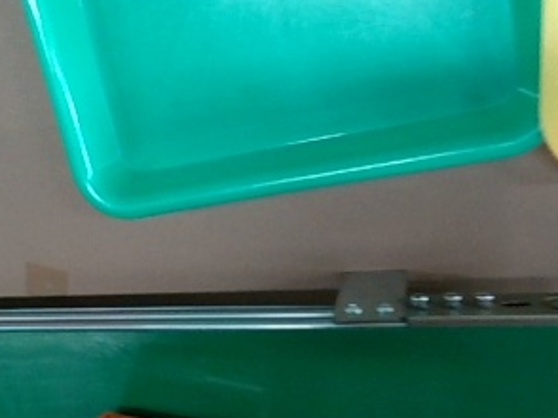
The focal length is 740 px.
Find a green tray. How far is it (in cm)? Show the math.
Location: (262, 23)
Opposite edges: (37, 34), (538, 34)
Size in the image = 538 − 37 = 501 px
True size ≈ 24.2 cm
Distance from the camera = focal length × true size ÷ size in the image = 740 × 24.2 ÷ 501 = 35.7 cm
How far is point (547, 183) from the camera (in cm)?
36.3
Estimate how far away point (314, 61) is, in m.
0.369
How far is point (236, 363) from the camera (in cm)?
37.1
